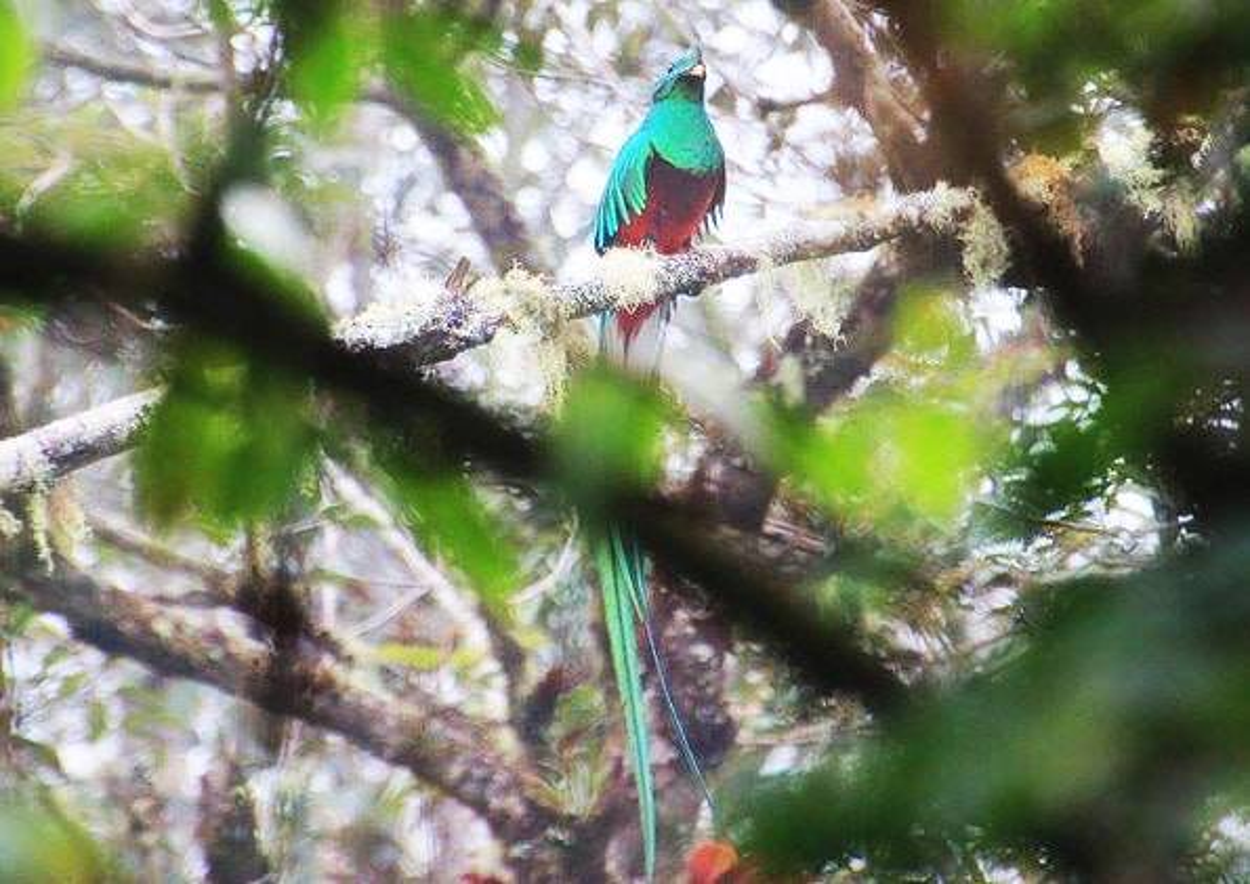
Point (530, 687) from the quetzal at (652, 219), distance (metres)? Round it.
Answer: 0.5
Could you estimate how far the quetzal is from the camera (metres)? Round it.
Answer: 2.6
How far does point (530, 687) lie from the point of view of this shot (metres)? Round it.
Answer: 2.4
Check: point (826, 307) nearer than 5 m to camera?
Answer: Yep
